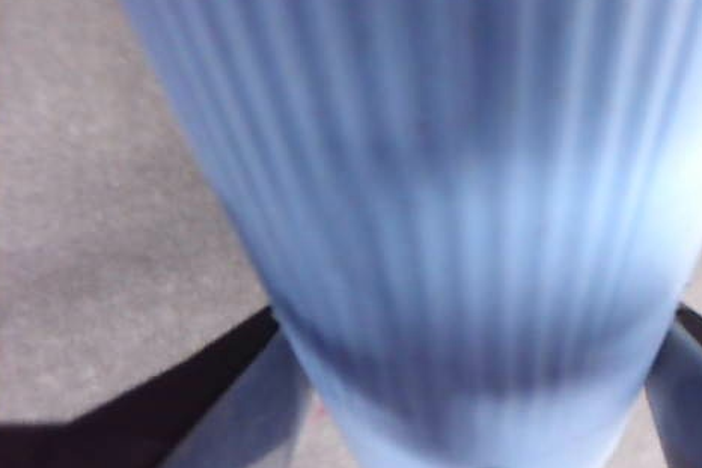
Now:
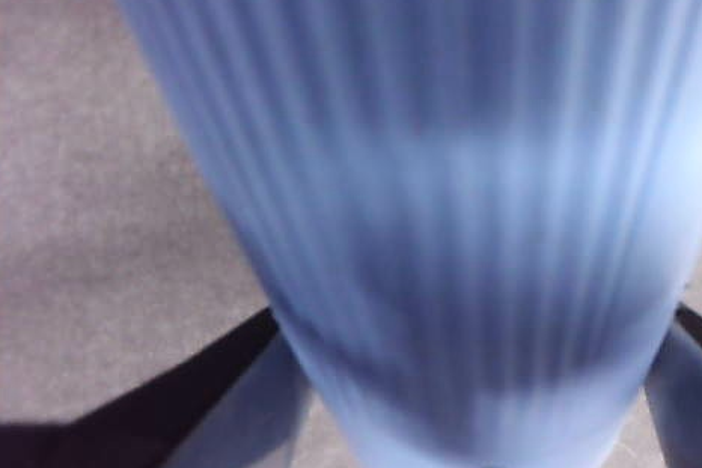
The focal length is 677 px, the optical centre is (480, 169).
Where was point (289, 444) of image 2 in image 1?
on the gripper
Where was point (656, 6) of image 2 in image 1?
moved
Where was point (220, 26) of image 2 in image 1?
moved
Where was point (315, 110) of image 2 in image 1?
moved
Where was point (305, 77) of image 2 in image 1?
moved
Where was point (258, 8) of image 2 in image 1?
moved
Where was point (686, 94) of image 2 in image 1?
moved
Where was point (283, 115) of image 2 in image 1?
moved
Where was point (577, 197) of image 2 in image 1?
moved
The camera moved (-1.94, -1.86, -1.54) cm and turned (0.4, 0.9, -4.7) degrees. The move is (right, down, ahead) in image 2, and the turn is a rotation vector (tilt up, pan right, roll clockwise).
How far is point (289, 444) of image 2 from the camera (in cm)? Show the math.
In image 1: it moves with the camera, so can't triangulate
Depth ≈ 11.5 cm
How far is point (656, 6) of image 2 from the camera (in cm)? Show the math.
In image 1: it moved, so can't triangulate
Depth ≈ 5.5 cm
